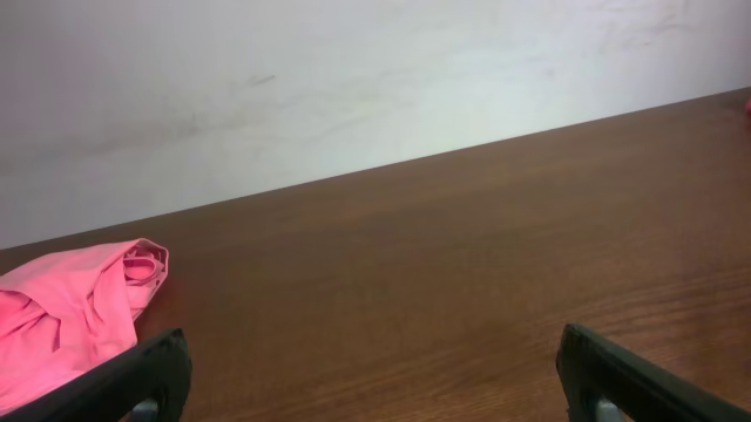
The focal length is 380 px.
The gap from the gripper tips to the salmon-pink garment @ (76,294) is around 386 mm.
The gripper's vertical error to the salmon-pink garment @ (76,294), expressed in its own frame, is 154 mm down.
